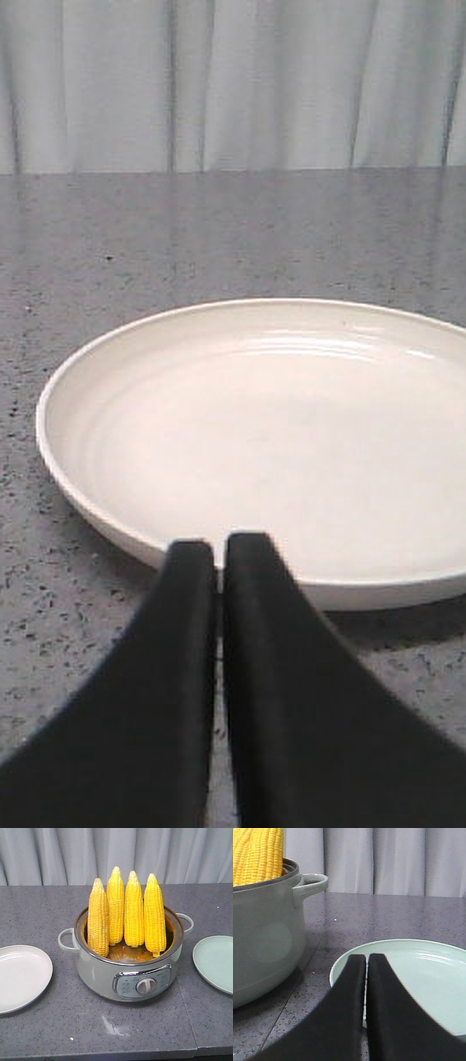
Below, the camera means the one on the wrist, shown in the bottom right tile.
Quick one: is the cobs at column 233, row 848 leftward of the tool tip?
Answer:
Yes.
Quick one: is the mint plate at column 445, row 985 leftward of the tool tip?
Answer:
No.
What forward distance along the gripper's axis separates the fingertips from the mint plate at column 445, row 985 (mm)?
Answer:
Estimated 208 mm.
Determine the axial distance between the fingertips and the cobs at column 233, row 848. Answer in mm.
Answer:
321 mm more.
